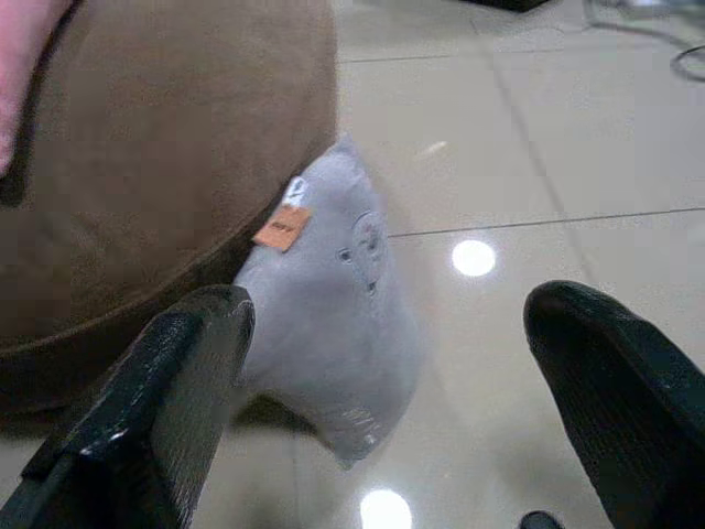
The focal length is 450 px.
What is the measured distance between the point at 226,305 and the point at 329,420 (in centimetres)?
47.4

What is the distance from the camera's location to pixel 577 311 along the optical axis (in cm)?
8.3

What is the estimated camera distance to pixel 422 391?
2.379 ft

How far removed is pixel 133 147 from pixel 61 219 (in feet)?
0.310

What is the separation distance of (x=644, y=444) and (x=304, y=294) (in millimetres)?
368

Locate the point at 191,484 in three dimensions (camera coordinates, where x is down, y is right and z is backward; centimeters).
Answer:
(3.6, -2.7, -7.3)

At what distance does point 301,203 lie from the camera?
0.450 m

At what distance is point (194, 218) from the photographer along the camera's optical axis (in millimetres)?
430

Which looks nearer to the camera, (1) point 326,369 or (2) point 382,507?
(1) point 326,369

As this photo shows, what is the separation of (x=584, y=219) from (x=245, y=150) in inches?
29.07

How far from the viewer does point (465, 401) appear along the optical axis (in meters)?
0.719

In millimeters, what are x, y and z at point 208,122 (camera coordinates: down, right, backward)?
(-140, -152, -463)

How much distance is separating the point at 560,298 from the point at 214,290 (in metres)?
0.072

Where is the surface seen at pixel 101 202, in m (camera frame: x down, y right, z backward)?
(-0.053, -0.234, -0.413)

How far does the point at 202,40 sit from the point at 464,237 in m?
0.573

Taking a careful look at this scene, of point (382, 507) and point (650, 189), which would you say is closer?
point (382, 507)

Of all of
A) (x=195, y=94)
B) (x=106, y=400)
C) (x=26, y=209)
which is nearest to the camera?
(x=106, y=400)

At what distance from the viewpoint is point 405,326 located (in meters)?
0.587

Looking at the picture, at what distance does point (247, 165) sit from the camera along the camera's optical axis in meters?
0.461

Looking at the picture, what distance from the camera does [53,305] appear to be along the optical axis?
39.1 cm

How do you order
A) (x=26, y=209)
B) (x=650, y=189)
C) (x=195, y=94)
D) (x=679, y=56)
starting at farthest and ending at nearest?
(x=679, y=56) > (x=650, y=189) > (x=195, y=94) > (x=26, y=209)

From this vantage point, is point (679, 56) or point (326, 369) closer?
point (326, 369)

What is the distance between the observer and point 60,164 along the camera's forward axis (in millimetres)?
424
